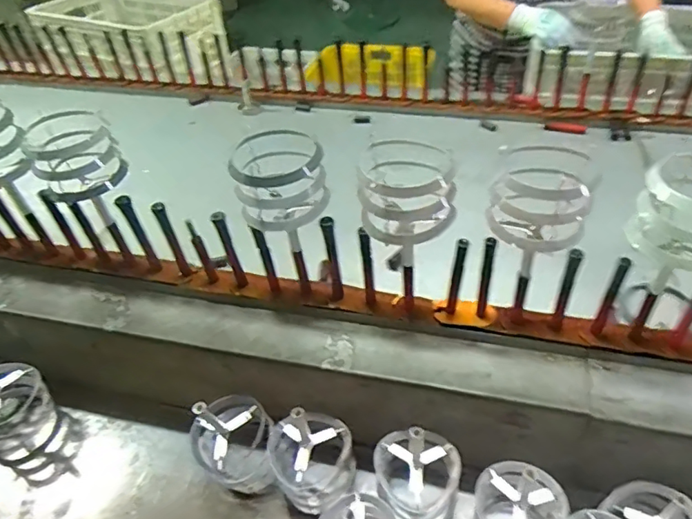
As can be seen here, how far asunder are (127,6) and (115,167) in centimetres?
188.9

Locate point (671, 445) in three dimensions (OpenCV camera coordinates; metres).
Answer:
(0.419, 0.239, 0.641)

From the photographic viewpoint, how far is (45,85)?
1.665 m

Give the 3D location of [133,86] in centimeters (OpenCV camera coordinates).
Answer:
(-62.5, -51.1, 156.9)

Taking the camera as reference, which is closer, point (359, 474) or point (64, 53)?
point (359, 474)

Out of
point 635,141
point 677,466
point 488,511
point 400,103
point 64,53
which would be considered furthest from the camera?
point 64,53

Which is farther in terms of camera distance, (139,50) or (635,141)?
(139,50)

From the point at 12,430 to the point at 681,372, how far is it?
1.079 metres

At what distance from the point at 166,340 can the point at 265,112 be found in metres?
0.756

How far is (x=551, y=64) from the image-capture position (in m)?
1.162

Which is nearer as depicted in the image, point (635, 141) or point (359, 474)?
point (359, 474)

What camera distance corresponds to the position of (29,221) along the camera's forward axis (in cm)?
93.6

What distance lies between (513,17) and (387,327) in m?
1.053

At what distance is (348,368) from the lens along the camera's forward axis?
0.729 meters

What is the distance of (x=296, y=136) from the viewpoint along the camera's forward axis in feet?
2.259

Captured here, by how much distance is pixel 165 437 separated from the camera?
2.961 ft

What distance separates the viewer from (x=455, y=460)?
71.9 centimetres

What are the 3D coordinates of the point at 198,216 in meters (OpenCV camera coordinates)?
(-0.402, -0.118, 1.446)

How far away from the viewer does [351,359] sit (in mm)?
741

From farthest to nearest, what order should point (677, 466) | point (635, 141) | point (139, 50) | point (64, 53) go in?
point (64, 53), point (139, 50), point (635, 141), point (677, 466)

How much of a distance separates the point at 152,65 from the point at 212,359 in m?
1.132

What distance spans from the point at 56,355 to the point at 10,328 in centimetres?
8.7

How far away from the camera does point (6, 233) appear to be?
3.277 ft
